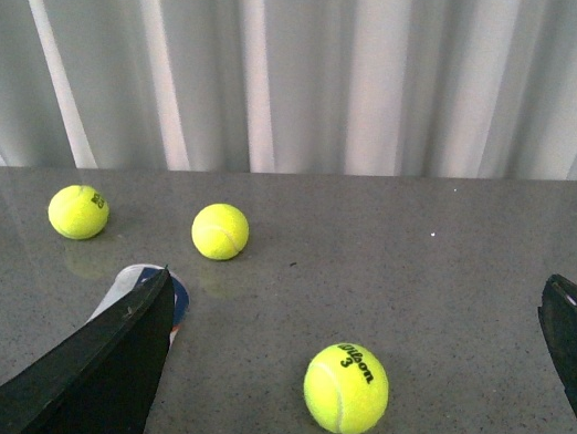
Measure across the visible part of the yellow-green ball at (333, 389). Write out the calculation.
Actual span ≈ 6.7 cm
Edge pixels: (303, 389), (388, 389)
Apparent span = 388 - 303 = 85 px
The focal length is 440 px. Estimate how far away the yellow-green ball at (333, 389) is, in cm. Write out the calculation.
Depth = focal length · actual span / apparent span = 440 · 6.7 / 85 = 34.7 cm
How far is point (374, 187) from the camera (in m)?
0.69
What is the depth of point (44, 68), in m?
0.67
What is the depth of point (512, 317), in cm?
46.5
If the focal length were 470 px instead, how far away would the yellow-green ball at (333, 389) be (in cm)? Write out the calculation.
Depth = focal length · actual span / apparent span = 470 · 6.7 / 85 = 37.0 cm
